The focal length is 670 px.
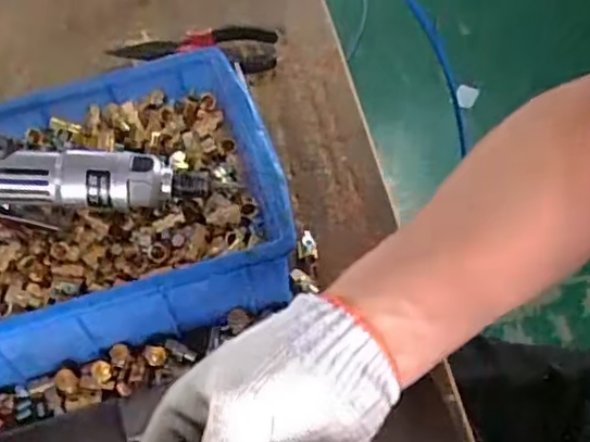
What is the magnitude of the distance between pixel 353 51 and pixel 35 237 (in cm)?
135.8

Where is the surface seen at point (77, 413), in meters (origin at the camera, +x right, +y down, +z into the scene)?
(-0.141, 0.124, 0.419)

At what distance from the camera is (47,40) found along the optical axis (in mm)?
680

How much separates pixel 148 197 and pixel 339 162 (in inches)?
6.96

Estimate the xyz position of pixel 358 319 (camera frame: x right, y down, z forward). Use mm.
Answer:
(30, 48, 327)

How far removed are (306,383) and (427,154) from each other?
4.907 ft

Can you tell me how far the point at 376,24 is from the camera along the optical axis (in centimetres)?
168.8

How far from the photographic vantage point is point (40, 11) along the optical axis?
69.2 centimetres

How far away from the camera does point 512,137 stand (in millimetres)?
432

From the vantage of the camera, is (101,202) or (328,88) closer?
(101,202)

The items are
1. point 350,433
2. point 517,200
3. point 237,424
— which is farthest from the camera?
point 517,200

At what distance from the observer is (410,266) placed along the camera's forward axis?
1.176 ft

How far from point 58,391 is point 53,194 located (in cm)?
13.3

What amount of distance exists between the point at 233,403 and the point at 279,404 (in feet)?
0.069

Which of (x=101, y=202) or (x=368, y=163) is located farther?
(x=368, y=163)

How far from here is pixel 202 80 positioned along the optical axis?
51.8cm

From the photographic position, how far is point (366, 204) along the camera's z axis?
0.534 meters

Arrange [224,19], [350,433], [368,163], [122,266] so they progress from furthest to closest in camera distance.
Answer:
[224,19]
[368,163]
[122,266]
[350,433]

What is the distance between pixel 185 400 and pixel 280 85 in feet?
1.203

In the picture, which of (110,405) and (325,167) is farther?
(325,167)

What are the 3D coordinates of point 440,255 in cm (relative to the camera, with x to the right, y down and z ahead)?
(7.8, 1.9, 37.3)

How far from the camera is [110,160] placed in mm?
449

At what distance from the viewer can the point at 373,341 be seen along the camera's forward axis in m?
0.328
